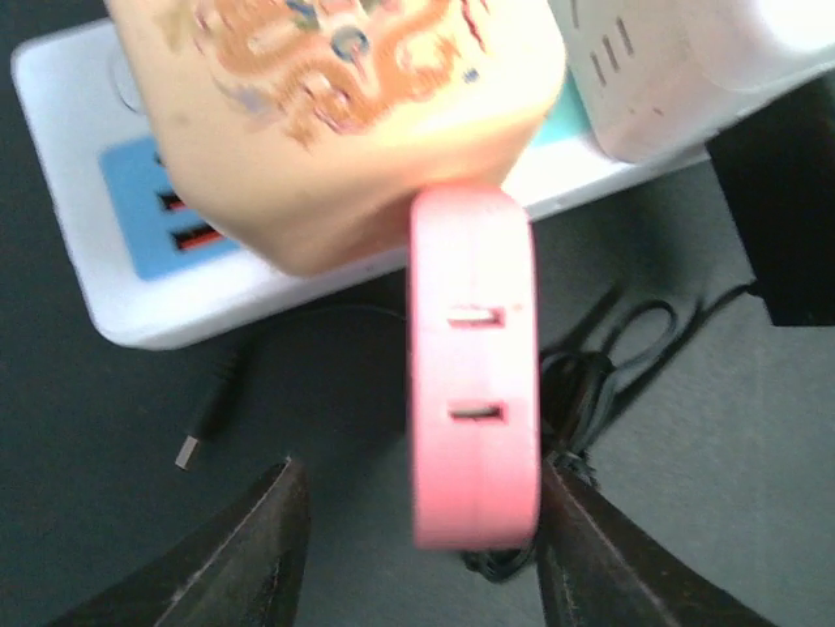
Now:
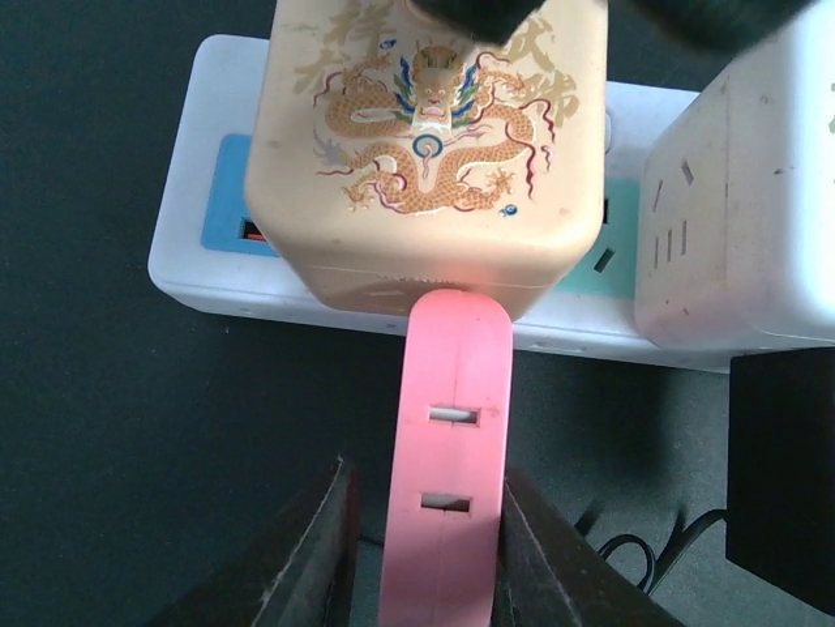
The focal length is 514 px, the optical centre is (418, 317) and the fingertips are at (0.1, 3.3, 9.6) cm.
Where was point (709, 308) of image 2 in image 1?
[682, 94]
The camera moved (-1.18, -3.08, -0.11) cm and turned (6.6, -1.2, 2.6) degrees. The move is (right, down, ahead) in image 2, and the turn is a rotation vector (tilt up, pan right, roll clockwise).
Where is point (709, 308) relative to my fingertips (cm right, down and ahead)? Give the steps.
Same point in image 1: (682, 94)
Lens distortion: small
Without the rotation = (682, 94) rotated by (-6.6, 1.2, -2.6) degrees = (675, 148)
Parallax in y = 148 - 308 = -160 px
Pixels from centre = 148 - 317 = -169 px
Depth = (focal length × move down - pixels from centre × move ahead) / parallax = (514 × (-3.08) - (-169) × (-0.11)) / (-160) = (-1583.12 - 18.59) / (-160) = -1601.71 / (-160) = 10.0 cm
Right of the camera = (x - centre x) × depth / focal length = (709 - 418) × 10.0 / 514 = 5.7 cm
Down from the camera = (y - centre y) × depth / focal length = (308 - 317) × 10.0 / 514 = -0.2 cm
From the fingertips = (right, down, depth) - fingertips = (5.7, -0.2, 10.0) - (0.1, 3.3, 9.6) = (5.6, -3.5, 0.4) cm
Would closing now pinch that exact spot? no
